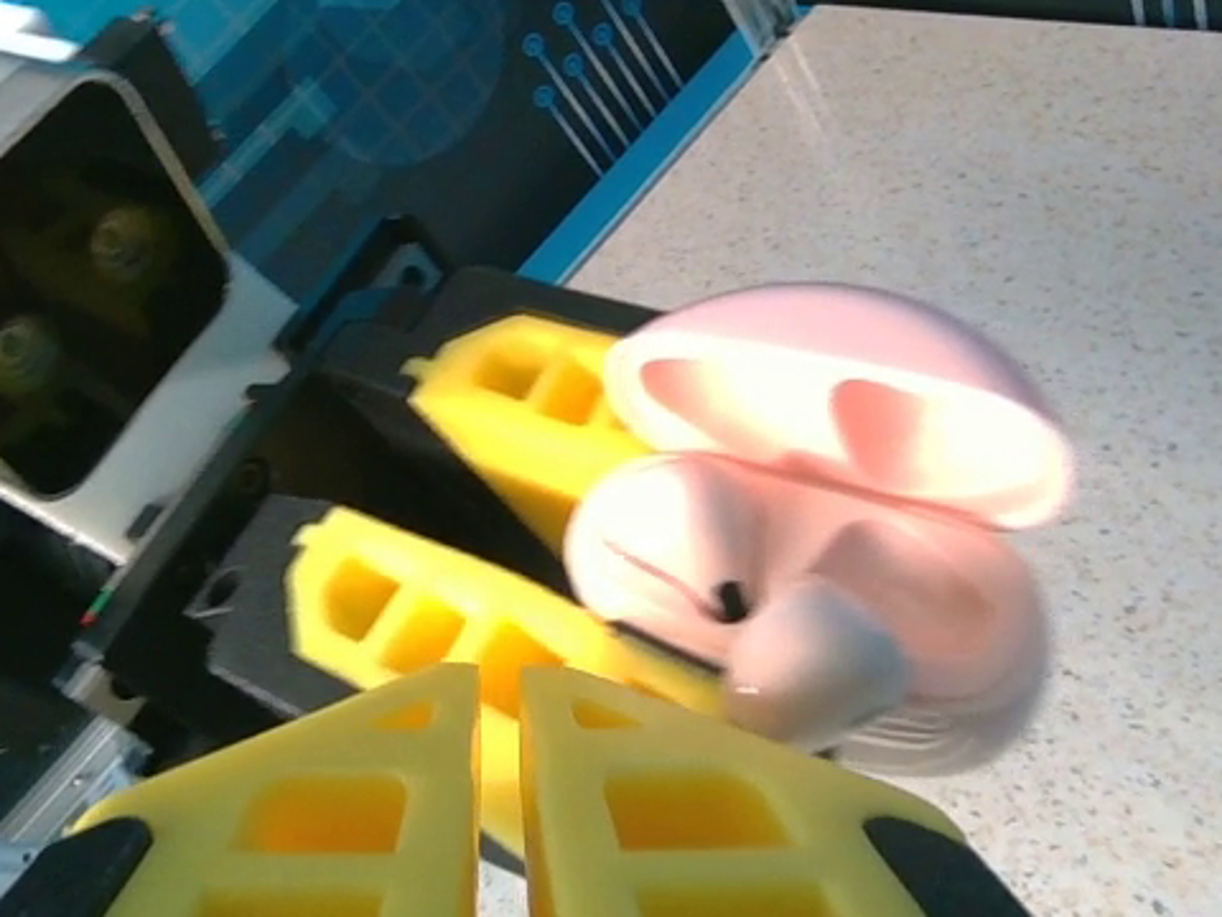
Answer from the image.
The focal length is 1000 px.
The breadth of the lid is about 20mm.
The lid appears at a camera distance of 98mm.
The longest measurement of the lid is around 42mm.
